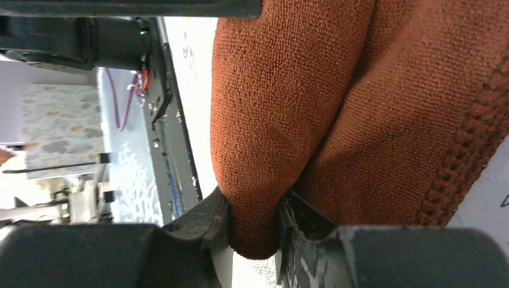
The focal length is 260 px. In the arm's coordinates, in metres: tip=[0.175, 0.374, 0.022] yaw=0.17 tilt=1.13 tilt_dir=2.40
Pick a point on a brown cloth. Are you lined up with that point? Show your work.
Brown cloth: at (361, 84)
Spot straight below the gripper: (278, 173)
Error right in the picture ≈ 0.060 m
Error up in the picture ≈ 0.046 m
Picture right, in the arm's axes = (cos(yaw), sin(yaw)) = (cos(0.17), sin(0.17)) = (0.986, 0.169)
Picture up, in the arm's axes = (-sin(yaw), cos(yaw)) = (-0.169, 0.986)
Move = error right × picture right + error up × picture up = 0.060 × (0.986, 0.169) + 0.046 × (-0.169, 0.986) = (0.051, 0.055) m
Target = tip + move = (0.175, 0.374) + (0.051, 0.055) = (0.226, 0.429) m
Distance to move = √(0.051² + 0.055²) = 0.075 m
Lined up (within 0.02 m)? 0.075 ≥ 0.02, so no
